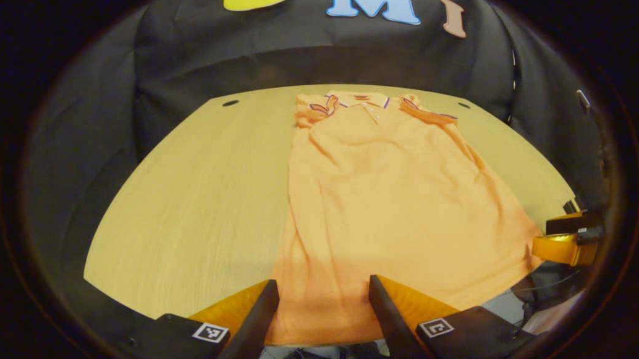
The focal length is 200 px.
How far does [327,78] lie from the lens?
27.36 inches

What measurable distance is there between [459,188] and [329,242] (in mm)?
210

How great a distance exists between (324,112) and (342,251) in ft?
1.028

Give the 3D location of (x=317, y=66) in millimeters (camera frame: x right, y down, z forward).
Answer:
(-9, -503, 655)

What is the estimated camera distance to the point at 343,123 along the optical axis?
0.380 metres

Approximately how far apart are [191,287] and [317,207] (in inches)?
6.89

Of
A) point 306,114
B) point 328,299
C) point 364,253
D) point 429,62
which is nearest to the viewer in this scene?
point 328,299

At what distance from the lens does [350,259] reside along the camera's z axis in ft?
0.557

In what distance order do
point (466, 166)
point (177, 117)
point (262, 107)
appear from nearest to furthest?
point (466, 166), point (262, 107), point (177, 117)

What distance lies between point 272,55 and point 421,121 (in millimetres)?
609

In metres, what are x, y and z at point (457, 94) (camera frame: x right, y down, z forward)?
(0.673, -0.490, 0.712)

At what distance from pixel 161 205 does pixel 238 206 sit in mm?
147

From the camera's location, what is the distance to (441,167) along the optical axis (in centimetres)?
27.4

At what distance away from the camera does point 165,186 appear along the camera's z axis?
271 millimetres

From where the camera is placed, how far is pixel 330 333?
112 millimetres

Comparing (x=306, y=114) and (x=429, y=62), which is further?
(x=429, y=62)

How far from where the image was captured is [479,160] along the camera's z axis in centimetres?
27.4

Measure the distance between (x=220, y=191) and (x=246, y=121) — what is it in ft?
0.890

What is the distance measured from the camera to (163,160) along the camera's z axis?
1.123 ft

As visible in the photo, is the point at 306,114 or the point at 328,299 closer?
the point at 328,299

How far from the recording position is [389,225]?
0.652 feet

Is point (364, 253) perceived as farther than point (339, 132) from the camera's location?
No

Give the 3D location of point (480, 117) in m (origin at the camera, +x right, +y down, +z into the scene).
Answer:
(0.605, -0.284, 0.527)
